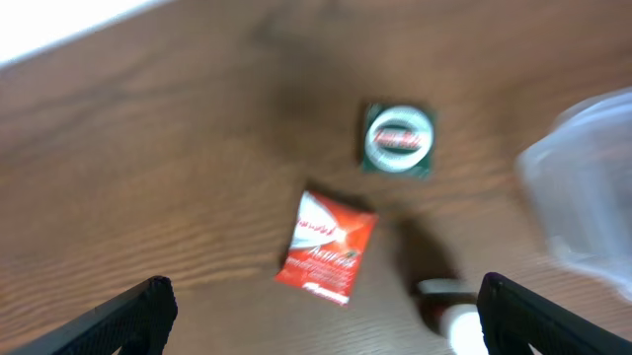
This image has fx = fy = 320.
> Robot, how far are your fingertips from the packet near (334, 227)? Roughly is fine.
About 0.19 m.
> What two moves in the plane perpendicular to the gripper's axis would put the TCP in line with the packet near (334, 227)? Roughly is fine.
0.01 m right and 0.09 m down.
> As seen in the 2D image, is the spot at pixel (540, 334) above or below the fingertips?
Below.
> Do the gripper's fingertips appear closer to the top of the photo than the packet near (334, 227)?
No.
